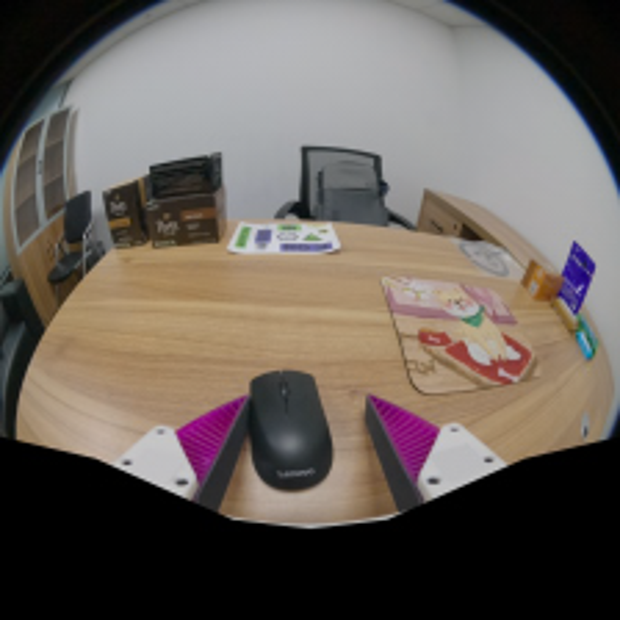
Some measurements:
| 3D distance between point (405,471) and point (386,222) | 1093 millimeters |
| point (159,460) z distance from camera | 68 millimeters |
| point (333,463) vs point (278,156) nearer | Point (333,463) |
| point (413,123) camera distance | 1142 millimeters |
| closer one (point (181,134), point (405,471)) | Point (405,471) |
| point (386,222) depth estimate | 1019 millimeters |
